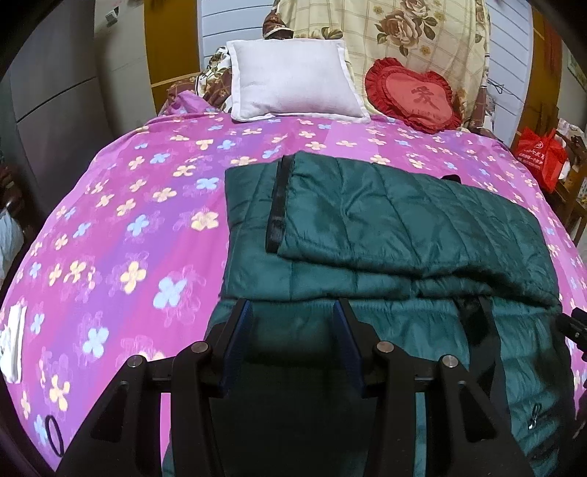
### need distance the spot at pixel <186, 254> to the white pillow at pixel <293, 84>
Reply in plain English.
Around 56.9 cm, point to point.

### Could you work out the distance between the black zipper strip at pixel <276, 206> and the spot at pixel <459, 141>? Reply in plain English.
That's roughly 84.3 cm.

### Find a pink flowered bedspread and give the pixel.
<128, 220>

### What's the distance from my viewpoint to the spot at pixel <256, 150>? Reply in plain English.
It's 40.0 cm away.

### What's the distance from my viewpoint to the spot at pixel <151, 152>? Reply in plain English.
39.5 cm, roughly.

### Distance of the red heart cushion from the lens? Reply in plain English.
About 65.8 cm.

